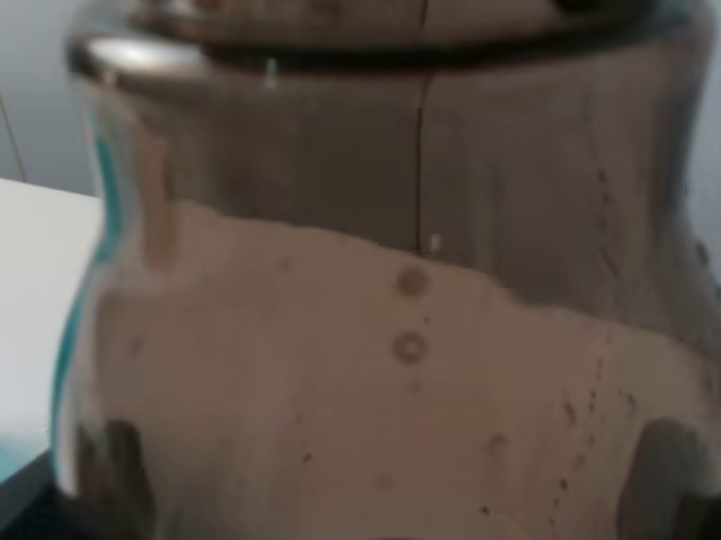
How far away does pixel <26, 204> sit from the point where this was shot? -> 45.2cm
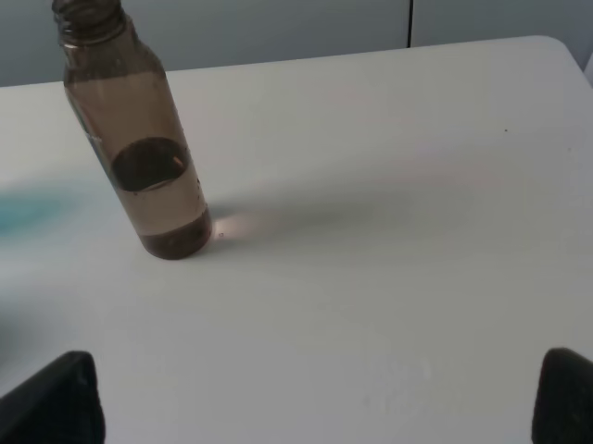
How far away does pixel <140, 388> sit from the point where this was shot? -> 37.5cm
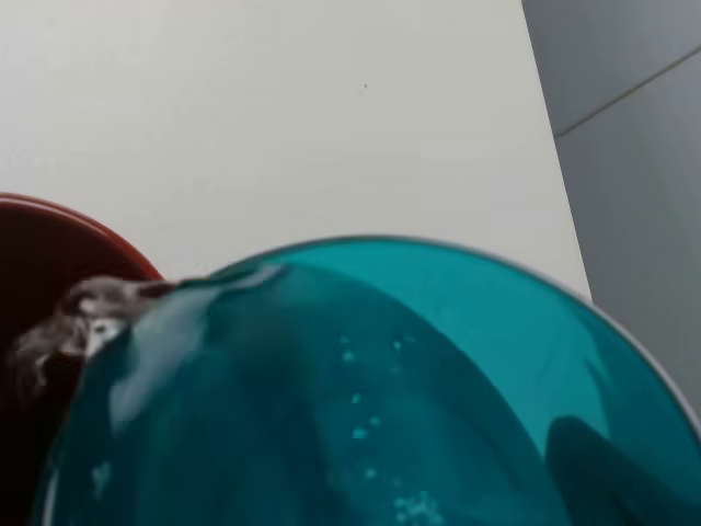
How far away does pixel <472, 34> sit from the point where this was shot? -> 47.0cm
